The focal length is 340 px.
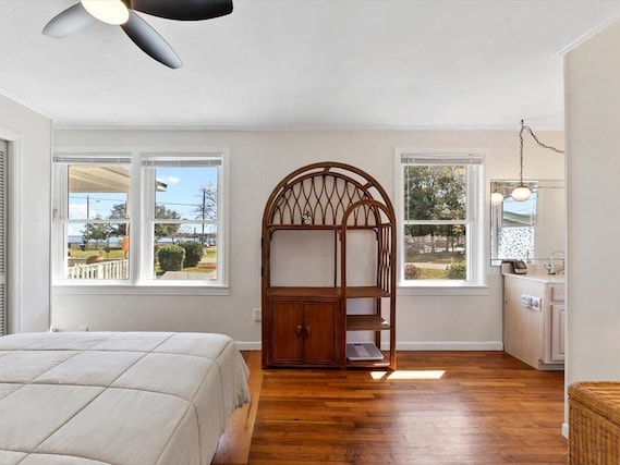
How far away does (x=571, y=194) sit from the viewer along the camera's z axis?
6.94 feet

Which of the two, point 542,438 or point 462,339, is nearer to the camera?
point 542,438

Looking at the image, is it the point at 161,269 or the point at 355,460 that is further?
the point at 161,269

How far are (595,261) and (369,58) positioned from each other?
1.84 m

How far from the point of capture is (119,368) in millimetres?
1539

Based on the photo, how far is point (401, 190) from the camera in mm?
3798

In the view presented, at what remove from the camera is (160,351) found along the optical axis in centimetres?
178

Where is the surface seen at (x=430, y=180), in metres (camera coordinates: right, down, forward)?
(1.37, -0.59, 3.88)

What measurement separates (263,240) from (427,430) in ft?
6.80

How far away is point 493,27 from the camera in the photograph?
194 cm

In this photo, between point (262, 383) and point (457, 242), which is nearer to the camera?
point (262, 383)

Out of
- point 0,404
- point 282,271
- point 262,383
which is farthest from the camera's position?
point 282,271

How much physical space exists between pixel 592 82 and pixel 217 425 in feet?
8.92

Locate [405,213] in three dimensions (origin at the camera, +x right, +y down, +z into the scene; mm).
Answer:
(1085, -209, 3878)

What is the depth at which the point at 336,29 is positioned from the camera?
1.96m

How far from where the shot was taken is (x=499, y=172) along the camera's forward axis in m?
3.78

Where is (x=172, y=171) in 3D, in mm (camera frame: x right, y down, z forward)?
(-1542, -685, 3863)

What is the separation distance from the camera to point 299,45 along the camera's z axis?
6.91 feet

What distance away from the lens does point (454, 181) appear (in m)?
3.88

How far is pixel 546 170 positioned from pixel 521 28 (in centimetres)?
232

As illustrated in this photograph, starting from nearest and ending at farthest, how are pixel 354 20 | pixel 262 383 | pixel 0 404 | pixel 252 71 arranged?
1. pixel 0 404
2. pixel 354 20
3. pixel 252 71
4. pixel 262 383

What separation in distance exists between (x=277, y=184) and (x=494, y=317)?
2806mm

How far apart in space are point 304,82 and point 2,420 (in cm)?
251
